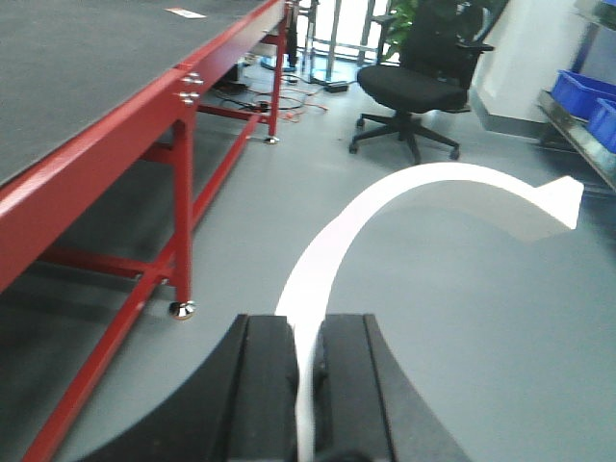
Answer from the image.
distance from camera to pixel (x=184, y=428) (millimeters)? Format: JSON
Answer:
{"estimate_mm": 77}
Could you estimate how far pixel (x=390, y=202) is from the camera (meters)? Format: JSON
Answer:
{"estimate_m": 0.152}
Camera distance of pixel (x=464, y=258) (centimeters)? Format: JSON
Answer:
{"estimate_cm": 191.5}
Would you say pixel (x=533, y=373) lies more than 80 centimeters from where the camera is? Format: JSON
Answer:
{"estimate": true}
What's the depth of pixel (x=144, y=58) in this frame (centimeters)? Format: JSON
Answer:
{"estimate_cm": 107.3}
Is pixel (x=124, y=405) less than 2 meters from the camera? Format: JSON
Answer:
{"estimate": true}
